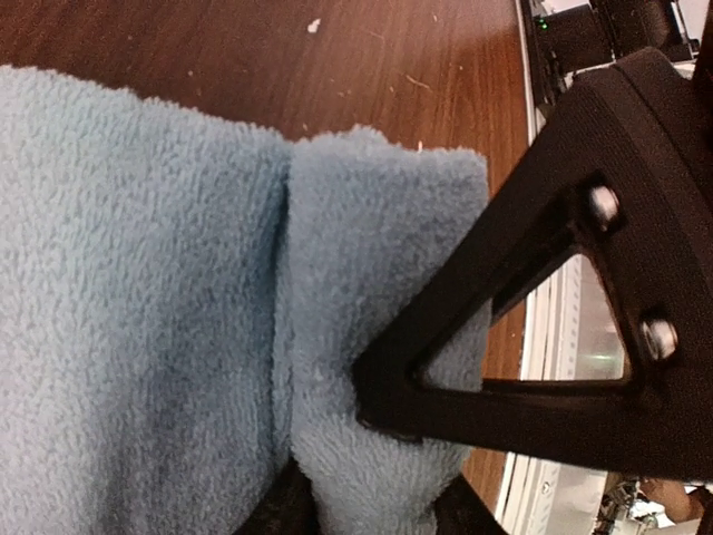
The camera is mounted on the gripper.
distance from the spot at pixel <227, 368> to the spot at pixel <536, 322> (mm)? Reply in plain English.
The distance of the spot at pixel <227, 368> from the spot at pixel <536, 322> is about 211 millimetres.

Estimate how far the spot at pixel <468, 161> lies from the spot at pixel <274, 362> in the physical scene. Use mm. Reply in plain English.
The distance from the spot at pixel <274, 362> to the spot at pixel <468, 161> is 59 millimetres.

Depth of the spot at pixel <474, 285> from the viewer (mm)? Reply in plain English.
Looking through the camera, the spot at pixel <474, 285> is about 64 millimetres away.

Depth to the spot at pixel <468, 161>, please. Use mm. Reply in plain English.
The estimated depth of the spot at pixel <468, 161> from the camera is 73 millimetres.

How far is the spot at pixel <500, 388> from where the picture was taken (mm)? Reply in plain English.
Relative to the camera, the spot at pixel <500, 388> sits at a depth of 84 millimetres.

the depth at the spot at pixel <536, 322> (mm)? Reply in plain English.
Along the camera's viewing axis, the spot at pixel <536, 322> is 229 millimetres out.

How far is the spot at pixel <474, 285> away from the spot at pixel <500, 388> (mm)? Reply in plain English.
The 3D distance between the spot at pixel <474, 285> and the spot at pixel <500, 388> comes to 35 millimetres.

